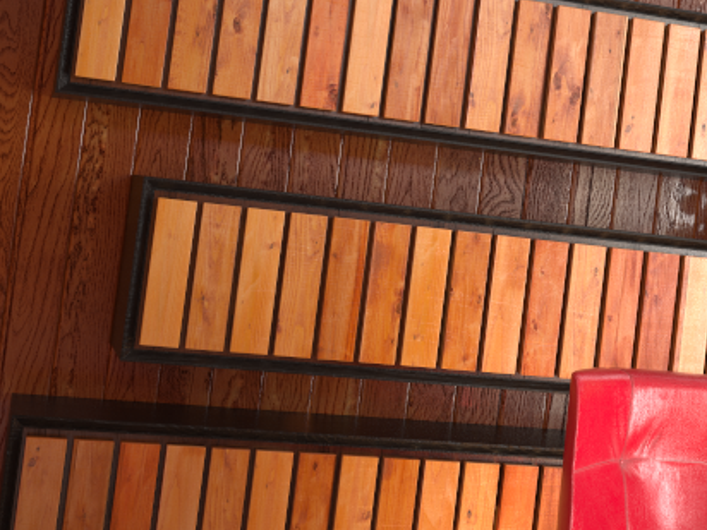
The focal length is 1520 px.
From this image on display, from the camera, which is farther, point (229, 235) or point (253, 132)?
point (253, 132)

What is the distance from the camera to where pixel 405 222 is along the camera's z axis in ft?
11.2

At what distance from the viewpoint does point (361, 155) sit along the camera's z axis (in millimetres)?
3687

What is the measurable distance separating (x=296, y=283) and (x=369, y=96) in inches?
17.2

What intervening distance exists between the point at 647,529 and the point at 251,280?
41.6 inches

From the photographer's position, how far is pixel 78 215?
356 centimetres

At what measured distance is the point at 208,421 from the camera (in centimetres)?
343

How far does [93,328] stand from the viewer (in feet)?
11.8

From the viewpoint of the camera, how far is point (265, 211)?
3.33 meters

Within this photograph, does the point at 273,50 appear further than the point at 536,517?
No

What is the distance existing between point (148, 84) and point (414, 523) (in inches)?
44.6

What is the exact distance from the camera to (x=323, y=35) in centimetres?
333

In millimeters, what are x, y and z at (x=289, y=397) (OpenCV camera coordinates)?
(-147, 309, 3693)

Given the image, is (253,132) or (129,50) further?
(253,132)

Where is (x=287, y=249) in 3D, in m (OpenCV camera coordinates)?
(-0.14, -0.04, 3.34)

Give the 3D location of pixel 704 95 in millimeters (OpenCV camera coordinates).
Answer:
(829, -400, 3527)

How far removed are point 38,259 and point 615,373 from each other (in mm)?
1443

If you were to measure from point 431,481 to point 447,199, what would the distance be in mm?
705

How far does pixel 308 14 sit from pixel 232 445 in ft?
3.10

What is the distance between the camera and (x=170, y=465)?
3.33 metres

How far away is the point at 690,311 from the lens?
3557 millimetres
